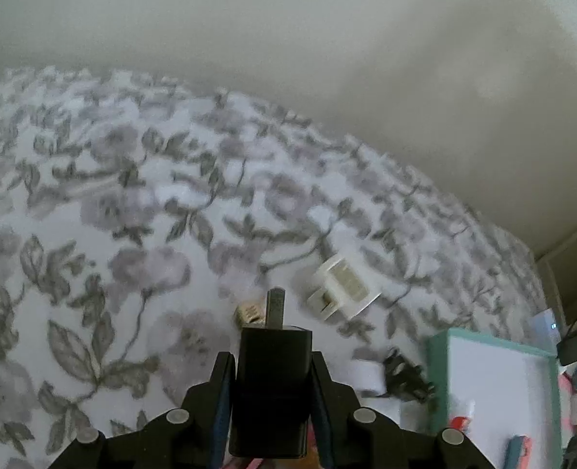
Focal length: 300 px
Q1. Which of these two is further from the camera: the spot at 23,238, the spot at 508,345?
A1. That's the spot at 508,345.

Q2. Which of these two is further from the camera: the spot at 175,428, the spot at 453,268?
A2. That's the spot at 453,268.

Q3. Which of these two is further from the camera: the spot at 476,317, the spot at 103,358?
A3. That's the spot at 476,317.

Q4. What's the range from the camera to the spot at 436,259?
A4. About 0.333 m.

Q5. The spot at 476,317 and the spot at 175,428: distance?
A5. Somewhere around 0.368 m.

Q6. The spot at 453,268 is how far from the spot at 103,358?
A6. Looks like 0.383 m.

